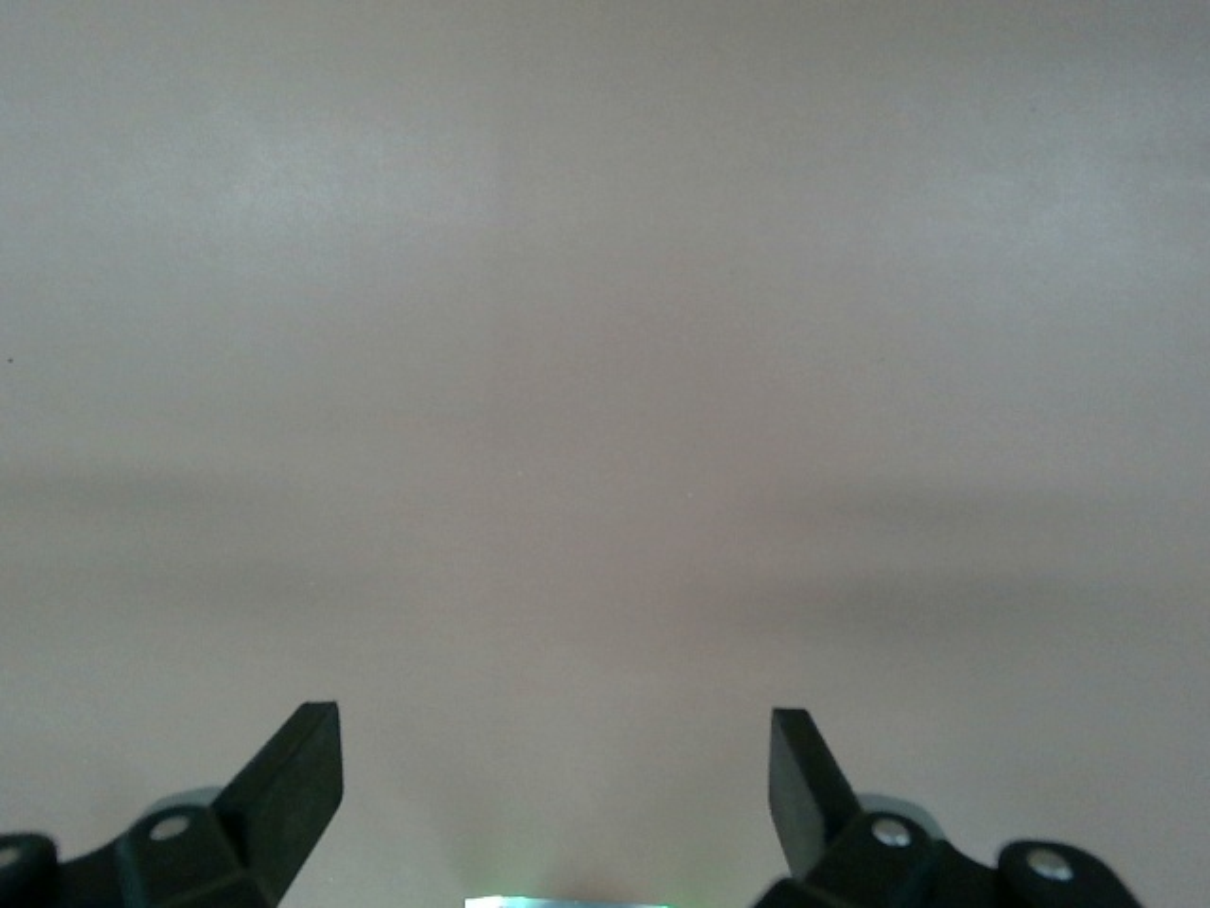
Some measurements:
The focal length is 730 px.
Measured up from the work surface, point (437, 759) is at 0.000 m.
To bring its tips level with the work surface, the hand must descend 0.409 m.
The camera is 0.558 m above the work surface.
